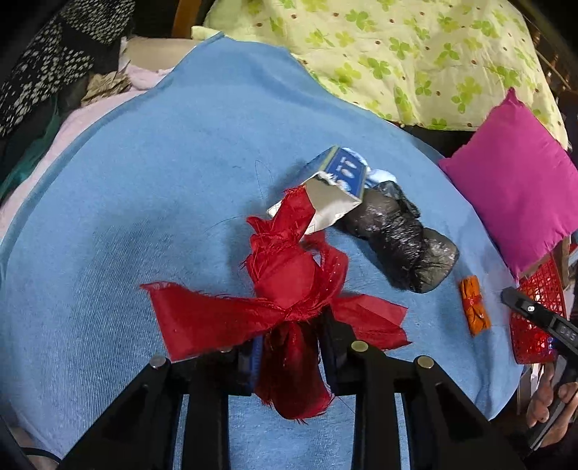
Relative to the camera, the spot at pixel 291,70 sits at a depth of 394 millimetres.
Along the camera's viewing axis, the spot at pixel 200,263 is 140 millimetres out.
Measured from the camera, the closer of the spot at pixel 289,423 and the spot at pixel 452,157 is the spot at pixel 289,423.
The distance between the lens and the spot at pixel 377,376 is 61 millimetres.
